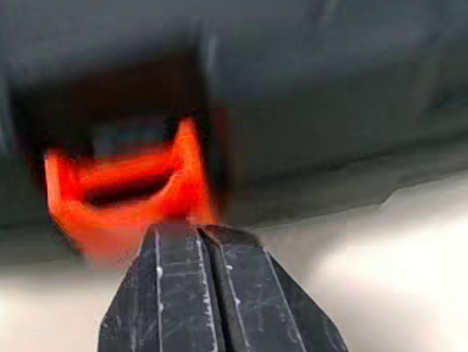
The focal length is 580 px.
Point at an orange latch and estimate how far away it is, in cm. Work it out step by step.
Pixel: (107, 231)
Edge pixels: (52, 214), (206, 177)
Span in pixels = sqrt((206 - 52)^2 + (214 - 177)^2) = 158 px
Real span: about 2.7 cm
Distance = focal length * real span / span in pixels = 580 * 2.7 / 158 = 9.9 cm
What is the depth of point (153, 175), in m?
0.101
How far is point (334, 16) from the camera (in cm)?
9.3
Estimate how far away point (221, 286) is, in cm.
7.3
